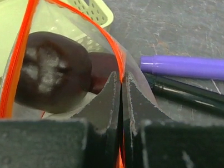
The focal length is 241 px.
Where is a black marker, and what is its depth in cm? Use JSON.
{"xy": [223, 104], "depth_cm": 33.9}
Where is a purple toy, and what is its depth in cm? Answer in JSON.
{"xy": [218, 69], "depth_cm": 37.2}
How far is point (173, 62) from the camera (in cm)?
37.4
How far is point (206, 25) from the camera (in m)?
0.464
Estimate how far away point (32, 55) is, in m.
0.173
